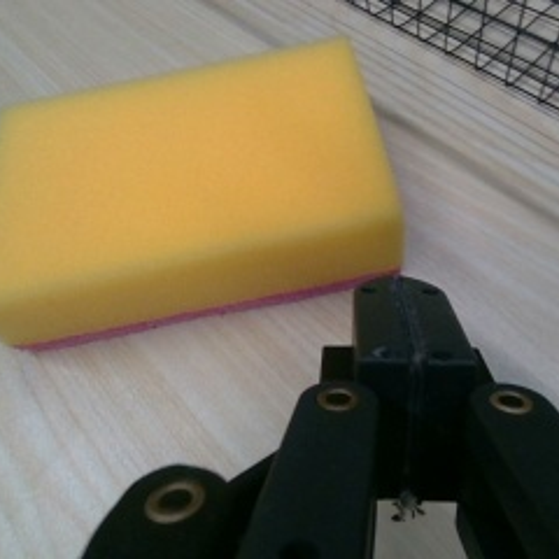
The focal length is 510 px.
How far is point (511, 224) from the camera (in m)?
0.148
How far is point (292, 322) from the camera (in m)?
0.140
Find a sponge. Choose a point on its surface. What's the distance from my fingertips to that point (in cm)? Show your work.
Where the fingertips would meet: at (383, 308), depth: about 11.2 cm
Sponge: at (189, 196), depth: about 12.6 cm
Ahead = object depth - fingertip depth = 12.6 - 11.2 = 1.4 cm
Right of the fingertips: about -4.7 cm
Down from the fingertips: about -2.7 cm
Straight-line distance = sqrt(ahead^2 + right^2 + down^2) = sqrt(1.4^2 + (-4.7)^2 + (-2.7)^2) = 5.6 cm
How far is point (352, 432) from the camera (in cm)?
6.3
